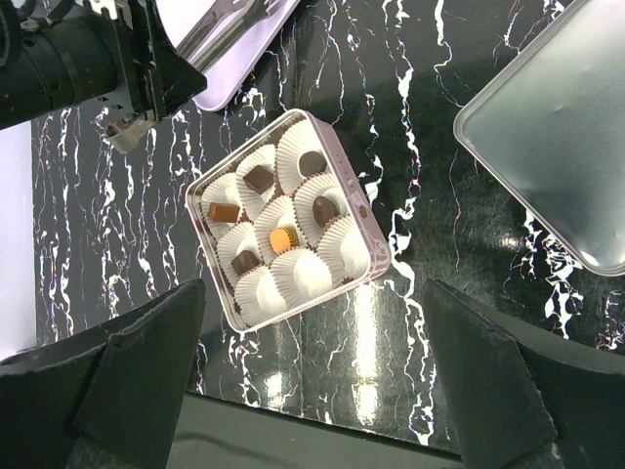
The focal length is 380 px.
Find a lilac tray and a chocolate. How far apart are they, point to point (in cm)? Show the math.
Lilac tray: pixel (227, 75), depth ~ 48.2 cm
Chocolate: pixel (259, 180), depth ~ 43.6 cm
Gap across the image ~ 14.8 cm
Depth gap = 48.2 - 43.6 = 4.6 cm
Straight-line distance = sqrt(gap across the image**2 + depth gap**2) = sqrt(14.8**2 + 4.6**2) = 15.5 cm
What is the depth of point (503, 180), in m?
0.34
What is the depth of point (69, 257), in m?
0.66
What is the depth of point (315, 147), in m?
0.40
